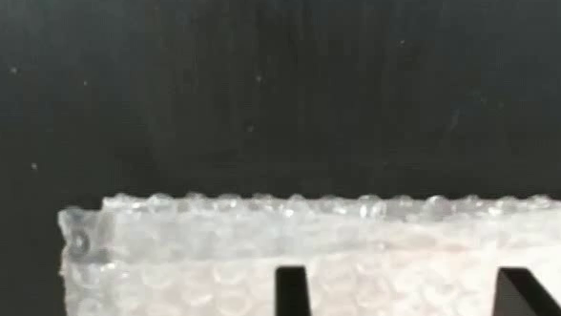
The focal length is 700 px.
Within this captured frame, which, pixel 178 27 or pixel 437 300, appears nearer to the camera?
pixel 178 27

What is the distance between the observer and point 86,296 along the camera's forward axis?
215mm

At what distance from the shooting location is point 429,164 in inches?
8.46

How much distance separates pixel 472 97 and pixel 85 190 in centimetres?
11.9

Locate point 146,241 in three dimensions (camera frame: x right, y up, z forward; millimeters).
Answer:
(-41, -25, 211)

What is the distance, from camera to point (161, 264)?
0.698ft

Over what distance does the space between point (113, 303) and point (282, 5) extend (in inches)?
4.07

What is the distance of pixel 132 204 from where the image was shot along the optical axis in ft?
0.698

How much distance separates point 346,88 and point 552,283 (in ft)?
0.299

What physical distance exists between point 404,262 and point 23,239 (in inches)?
4.71

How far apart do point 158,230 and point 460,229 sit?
0.301 ft

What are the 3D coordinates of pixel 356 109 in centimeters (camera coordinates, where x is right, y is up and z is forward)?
(2.2, 1.4, 20.8)

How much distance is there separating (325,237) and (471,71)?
64 millimetres

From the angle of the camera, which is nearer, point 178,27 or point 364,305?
point 178,27

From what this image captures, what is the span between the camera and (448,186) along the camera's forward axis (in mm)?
219

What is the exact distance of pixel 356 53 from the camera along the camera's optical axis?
202 mm

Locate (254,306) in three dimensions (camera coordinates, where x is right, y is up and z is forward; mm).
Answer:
(-8, -47, 215)

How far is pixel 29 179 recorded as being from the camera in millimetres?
211

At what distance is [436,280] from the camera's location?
0.219 meters

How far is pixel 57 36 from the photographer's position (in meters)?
0.196
